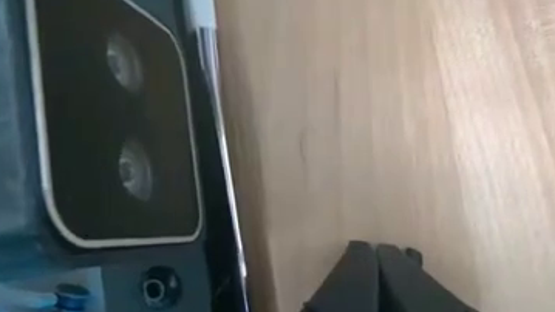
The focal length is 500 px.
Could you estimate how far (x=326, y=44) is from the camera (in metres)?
0.12

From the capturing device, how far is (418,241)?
11.1 centimetres

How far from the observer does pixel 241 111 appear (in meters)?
0.12

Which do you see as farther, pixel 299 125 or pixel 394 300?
pixel 299 125

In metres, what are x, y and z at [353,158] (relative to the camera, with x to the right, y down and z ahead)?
(0.018, 0.001, 0.116)

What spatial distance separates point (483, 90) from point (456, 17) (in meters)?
0.02

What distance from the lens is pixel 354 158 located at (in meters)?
0.12

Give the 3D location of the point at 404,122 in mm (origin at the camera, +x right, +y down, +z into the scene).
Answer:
(29, -8, 114)

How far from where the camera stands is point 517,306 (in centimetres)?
10.4

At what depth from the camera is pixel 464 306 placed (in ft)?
0.24

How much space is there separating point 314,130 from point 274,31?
2.6 centimetres

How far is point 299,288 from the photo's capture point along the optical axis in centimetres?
11.7

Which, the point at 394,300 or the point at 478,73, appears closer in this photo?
the point at 394,300

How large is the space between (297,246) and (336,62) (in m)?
0.04

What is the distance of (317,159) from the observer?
11.8 centimetres

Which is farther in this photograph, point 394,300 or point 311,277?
point 311,277

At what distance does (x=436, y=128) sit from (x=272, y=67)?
0.04m

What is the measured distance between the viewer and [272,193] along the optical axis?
0.12 metres

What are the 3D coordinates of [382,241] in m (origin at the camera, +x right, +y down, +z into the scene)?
(0.024, 0.020, 0.113)

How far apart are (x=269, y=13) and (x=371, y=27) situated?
0.03 meters

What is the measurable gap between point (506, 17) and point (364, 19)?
0.104ft
